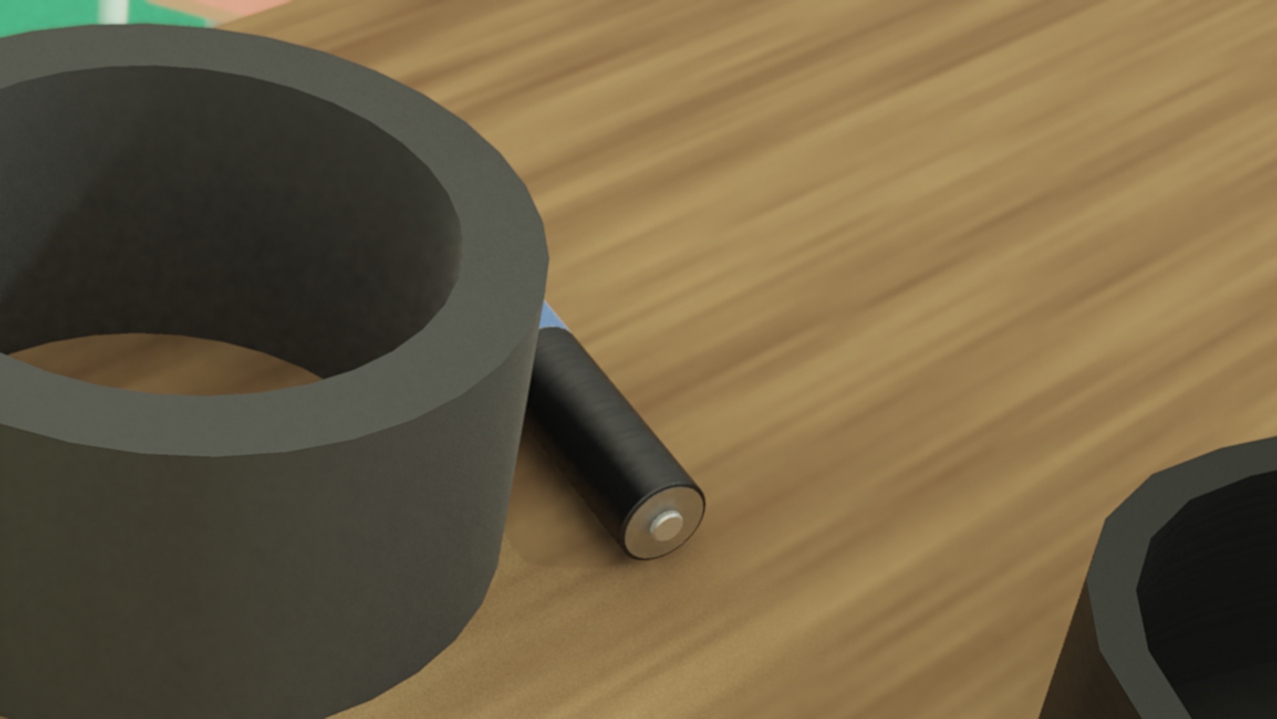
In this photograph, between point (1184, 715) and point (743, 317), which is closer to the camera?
point (1184, 715)

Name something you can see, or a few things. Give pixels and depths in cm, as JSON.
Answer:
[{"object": "battery", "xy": [607, 448], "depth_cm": 41.3}]

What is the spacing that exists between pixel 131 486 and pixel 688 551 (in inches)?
3.98

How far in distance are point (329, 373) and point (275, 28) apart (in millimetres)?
103

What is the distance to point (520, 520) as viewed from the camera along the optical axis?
417 mm

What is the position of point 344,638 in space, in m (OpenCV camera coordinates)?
(-0.038, 0.036, 0.371)

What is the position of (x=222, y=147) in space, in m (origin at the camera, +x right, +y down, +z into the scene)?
(-0.061, -0.031, 0.418)

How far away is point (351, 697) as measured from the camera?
0.38m

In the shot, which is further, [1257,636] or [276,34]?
[276,34]

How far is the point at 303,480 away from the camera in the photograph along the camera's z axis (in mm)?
350

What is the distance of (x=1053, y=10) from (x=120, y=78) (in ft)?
0.74

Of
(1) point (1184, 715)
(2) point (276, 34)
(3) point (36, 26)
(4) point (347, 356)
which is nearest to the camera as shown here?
(1) point (1184, 715)

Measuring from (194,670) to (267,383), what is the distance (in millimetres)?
78

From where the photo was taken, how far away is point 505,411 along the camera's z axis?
377 mm

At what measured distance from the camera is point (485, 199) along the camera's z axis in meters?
0.40

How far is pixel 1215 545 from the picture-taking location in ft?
1.27

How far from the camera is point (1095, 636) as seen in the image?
35.3 centimetres

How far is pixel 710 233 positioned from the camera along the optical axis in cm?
48.5
